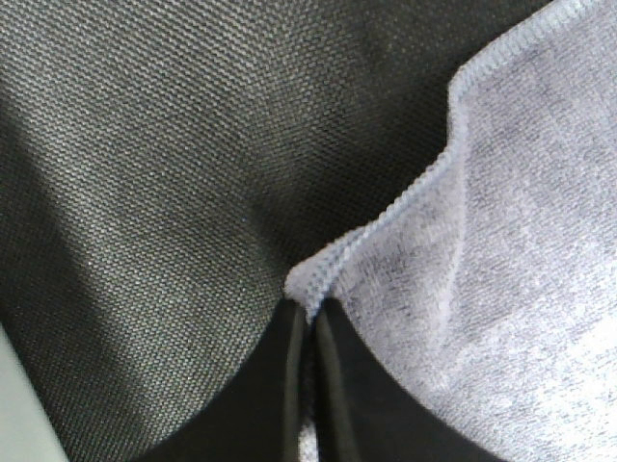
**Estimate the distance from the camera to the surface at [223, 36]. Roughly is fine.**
5 in

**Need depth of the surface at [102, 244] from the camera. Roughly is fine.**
6 in

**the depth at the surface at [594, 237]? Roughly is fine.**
5 in

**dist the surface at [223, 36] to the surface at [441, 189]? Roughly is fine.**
3 in

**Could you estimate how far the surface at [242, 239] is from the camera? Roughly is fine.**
6 in

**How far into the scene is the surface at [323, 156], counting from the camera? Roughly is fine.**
5 in

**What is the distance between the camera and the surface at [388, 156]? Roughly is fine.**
5 in

